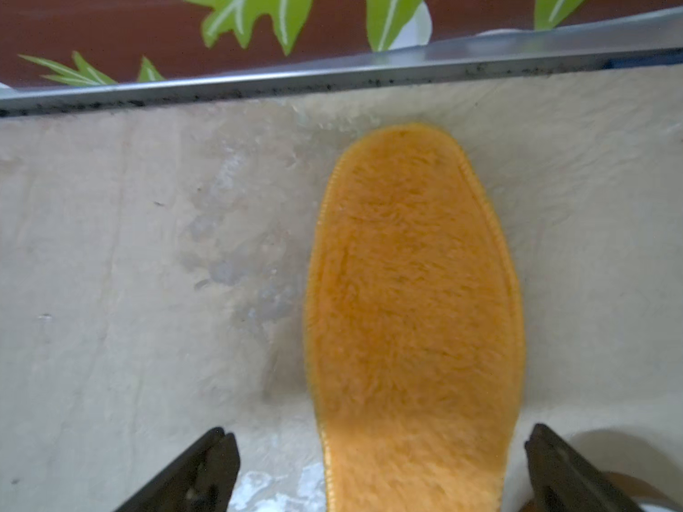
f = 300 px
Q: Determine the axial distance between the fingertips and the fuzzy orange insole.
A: 3.6 centimetres.
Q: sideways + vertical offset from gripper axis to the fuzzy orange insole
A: Right by 0.9 centimetres, then up by 5.1 centimetres.
